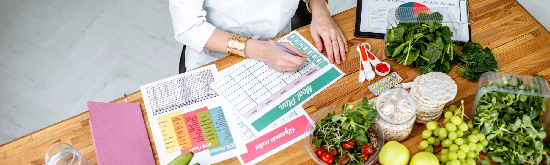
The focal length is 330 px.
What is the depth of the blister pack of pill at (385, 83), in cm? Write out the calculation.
Edges: (371, 92), (399, 75)
True size: about 10.0 cm
Size in the image = sqrt((399 - 371)^2 + (92 - 75)^2) = 33 px
Distance from the camera = focal length * true size / size in the image = 330 * 10.0 / 33 = 100.0 cm
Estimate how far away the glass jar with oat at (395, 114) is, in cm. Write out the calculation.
Edges: (397, 87), (397, 141)
True size: about 13.3 cm
Size in the image = 141 - 87 = 54 px
Distance from the camera = focal length * true size / size in the image = 330 * 13.3 / 54 = 81.3 cm
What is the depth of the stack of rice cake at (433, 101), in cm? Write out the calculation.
Edges: (433, 71), (433, 121)
True size: about 12.3 cm
Size in the image = 121 - 71 = 50 px
Distance from the camera = focal length * true size / size in the image = 330 * 12.3 / 50 = 81.2 cm
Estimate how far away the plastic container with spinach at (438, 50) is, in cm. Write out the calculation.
Edges: (384, 42), (496, 60)
True size: about 33.8 cm
Size in the image = sqrt((496 - 384)^2 + (60 - 42)^2) = 113 px
Distance from the camera = focal length * true size / size in the image = 330 * 33.8 / 113 = 98.7 cm
